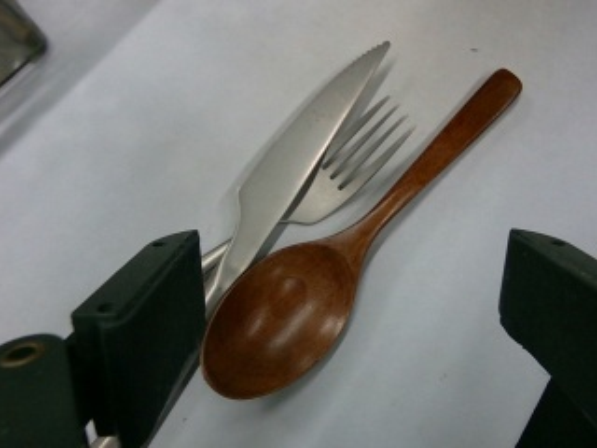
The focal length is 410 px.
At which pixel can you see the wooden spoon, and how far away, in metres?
[299, 303], 0.151 metres

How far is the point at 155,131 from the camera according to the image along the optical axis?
18.3 cm

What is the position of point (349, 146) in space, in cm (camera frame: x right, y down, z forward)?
(2.2, -3.4, 17.5)

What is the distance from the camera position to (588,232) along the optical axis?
167 millimetres

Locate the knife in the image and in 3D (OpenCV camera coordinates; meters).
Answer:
[299, 159], at (0.001, -0.027, 0.168)

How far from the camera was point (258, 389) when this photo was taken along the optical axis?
5.50 inches

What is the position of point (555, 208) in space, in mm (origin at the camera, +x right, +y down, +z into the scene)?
(112, -7, 170)

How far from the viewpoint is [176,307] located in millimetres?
84

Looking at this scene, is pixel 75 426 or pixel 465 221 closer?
pixel 75 426

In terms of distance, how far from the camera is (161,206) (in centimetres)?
17.3

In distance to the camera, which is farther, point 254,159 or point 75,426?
point 254,159

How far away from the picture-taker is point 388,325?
15.8cm

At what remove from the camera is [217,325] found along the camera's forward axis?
145mm

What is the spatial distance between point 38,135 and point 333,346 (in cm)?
15.6

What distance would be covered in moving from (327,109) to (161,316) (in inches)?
4.84

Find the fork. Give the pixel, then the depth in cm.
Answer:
[349, 168], 17.3 cm

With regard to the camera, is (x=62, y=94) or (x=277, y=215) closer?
(x=277, y=215)

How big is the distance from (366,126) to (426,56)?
0.160 feet

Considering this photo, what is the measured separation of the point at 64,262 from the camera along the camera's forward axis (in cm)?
16.7

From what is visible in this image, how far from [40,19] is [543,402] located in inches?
10.98
